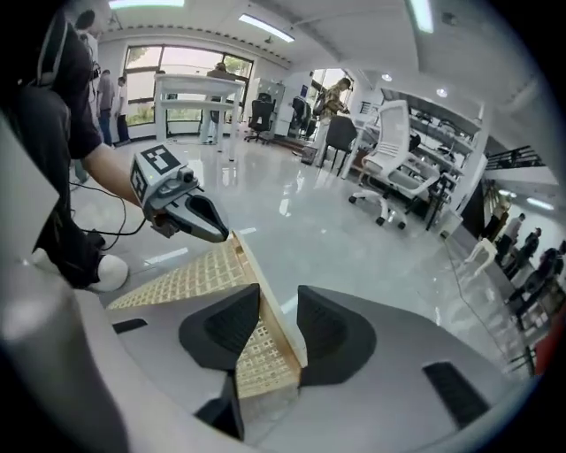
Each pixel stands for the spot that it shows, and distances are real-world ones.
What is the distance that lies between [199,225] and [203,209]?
49 millimetres

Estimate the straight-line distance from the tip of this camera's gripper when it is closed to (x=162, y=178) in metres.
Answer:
0.205

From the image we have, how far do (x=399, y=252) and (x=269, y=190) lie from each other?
92.6 cm

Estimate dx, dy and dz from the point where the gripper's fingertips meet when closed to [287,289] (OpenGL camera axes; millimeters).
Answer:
(28, -150, -265)

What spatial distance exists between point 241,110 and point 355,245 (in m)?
4.886

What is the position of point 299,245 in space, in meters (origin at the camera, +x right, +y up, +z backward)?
(0.075, -0.097, -0.533)

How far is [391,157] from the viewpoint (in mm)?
712

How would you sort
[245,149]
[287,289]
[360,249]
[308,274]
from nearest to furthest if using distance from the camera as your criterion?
1. [287,289]
2. [308,274]
3. [360,249]
4. [245,149]

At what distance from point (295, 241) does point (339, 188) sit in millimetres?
1081

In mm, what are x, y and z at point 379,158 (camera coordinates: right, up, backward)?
(748, 475, -818)

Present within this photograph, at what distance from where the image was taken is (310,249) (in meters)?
0.530

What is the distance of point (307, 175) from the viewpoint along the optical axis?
143.9cm

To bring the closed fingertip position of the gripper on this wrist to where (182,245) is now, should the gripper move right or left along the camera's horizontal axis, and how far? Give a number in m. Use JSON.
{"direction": "left", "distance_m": 0.334}

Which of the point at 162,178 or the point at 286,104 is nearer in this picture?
the point at 162,178

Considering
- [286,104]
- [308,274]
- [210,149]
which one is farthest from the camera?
[286,104]

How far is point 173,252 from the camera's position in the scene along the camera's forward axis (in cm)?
37.2

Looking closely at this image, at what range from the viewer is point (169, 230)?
0.203m

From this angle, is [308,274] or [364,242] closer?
[308,274]

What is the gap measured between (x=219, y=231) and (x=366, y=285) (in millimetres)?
532

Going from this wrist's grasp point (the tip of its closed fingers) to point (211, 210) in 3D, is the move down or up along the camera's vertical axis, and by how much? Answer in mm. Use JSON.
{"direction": "up", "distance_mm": 73}

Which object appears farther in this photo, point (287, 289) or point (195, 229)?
point (287, 289)

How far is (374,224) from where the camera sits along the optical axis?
0.849m

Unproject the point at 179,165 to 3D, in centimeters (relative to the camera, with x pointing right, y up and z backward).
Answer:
(-16.6, 9.3, -17.9)

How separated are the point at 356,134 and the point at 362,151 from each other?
90.1cm

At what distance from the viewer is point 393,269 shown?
51.8cm

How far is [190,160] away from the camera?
3.907 feet

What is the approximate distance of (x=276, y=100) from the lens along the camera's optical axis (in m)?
3.308
